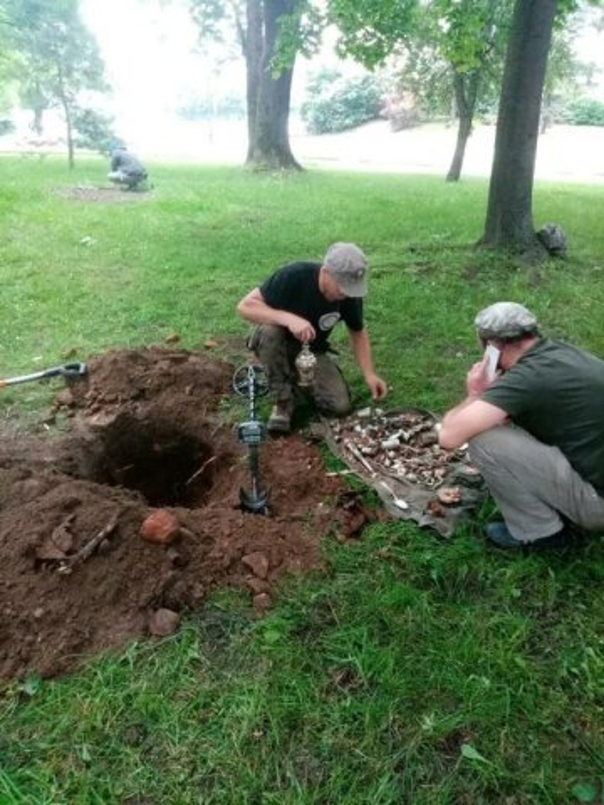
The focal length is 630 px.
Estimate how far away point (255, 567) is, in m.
2.537
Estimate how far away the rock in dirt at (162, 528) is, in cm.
251.0
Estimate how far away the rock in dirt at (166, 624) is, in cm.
229.3
